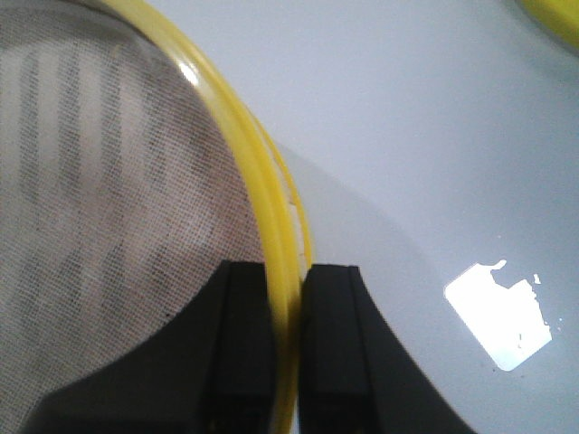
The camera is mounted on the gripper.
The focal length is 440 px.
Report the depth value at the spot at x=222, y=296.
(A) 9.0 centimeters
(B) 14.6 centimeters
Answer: A
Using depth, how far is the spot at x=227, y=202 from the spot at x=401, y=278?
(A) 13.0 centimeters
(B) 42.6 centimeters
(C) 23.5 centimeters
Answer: A
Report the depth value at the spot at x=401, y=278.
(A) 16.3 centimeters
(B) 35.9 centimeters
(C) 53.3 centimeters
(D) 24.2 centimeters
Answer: D
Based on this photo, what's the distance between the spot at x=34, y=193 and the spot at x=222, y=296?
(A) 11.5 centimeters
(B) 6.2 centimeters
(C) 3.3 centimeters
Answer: A
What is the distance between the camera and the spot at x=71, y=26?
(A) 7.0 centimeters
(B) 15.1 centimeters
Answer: B
